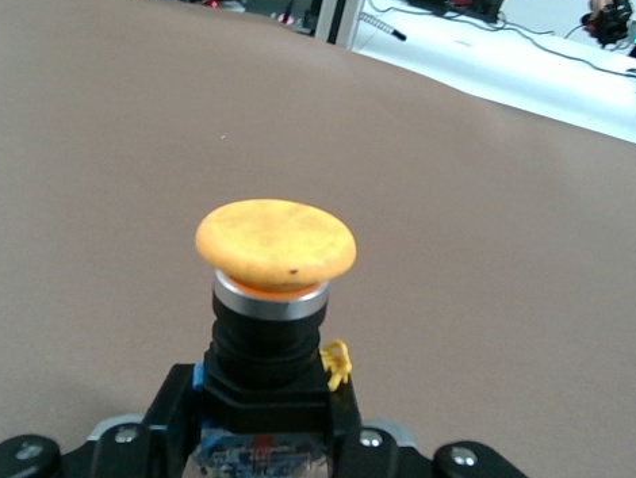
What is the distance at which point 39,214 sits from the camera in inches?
9.97

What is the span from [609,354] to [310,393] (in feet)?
0.670

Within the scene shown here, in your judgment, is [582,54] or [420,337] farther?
[582,54]

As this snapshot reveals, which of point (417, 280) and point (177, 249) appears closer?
point (177, 249)

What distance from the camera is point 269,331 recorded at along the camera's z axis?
125 mm

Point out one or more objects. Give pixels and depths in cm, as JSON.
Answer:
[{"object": "button", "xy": [269, 301], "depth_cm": 12.1}]

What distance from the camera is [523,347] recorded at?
0.261 meters

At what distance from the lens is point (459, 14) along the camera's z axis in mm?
1081

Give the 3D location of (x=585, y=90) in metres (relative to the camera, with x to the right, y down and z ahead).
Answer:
(0.395, -0.221, 0.785)

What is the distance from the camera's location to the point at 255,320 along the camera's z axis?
0.406 ft

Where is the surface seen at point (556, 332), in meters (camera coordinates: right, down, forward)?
(0.123, 0.048, 0.277)

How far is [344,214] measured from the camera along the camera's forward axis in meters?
0.321

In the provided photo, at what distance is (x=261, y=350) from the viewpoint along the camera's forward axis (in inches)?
5.11

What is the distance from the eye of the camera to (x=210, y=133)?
1.208 feet

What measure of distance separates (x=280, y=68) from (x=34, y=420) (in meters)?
0.414

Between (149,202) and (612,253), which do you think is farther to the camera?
(612,253)

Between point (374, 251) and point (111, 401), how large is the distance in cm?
16.3

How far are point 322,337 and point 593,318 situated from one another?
0.161m
